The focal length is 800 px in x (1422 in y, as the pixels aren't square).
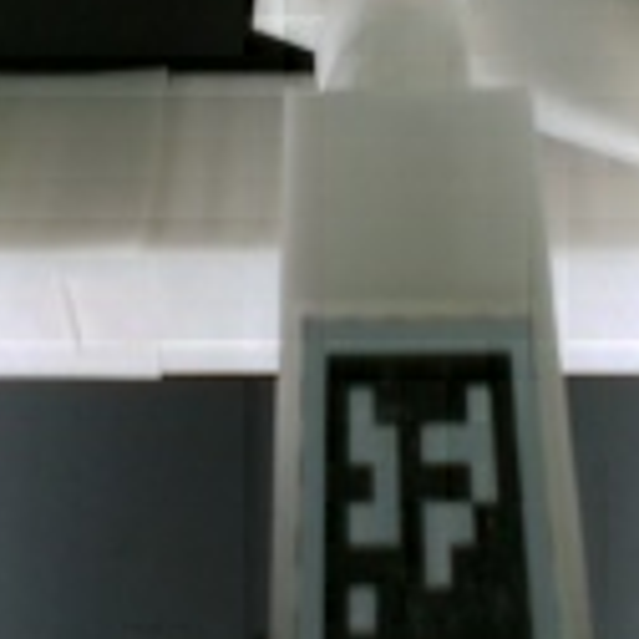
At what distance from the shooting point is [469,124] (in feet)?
0.283

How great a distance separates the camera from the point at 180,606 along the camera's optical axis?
25.7cm

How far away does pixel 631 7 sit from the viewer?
14.6cm

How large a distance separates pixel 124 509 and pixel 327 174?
16.7cm

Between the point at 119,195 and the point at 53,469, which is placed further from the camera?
the point at 53,469

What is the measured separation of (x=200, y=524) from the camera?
0.239 meters

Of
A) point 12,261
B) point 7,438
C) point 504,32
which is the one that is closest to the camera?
point 504,32

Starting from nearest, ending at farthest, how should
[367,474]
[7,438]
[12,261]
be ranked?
[367,474] < [12,261] < [7,438]

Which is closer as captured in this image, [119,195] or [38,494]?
[119,195]

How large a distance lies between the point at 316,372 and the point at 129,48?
106 millimetres

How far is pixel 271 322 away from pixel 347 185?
7.3 centimetres

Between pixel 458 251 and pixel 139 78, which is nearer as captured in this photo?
pixel 458 251

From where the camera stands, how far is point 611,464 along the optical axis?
217mm

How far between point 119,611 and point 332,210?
197 mm

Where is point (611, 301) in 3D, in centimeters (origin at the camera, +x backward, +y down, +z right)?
(-14.8, -0.2, 5.5)

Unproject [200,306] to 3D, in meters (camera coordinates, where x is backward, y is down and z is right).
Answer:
(-0.156, -0.001, -0.023)

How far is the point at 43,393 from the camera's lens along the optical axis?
8.56 inches

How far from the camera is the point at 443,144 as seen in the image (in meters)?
0.086

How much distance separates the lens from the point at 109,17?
6.60 inches

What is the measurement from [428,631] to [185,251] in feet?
0.301

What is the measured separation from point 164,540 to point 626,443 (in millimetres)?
134

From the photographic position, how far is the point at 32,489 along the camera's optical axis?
23.6 cm

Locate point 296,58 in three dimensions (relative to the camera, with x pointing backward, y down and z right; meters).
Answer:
(-0.168, -0.031, -0.005)
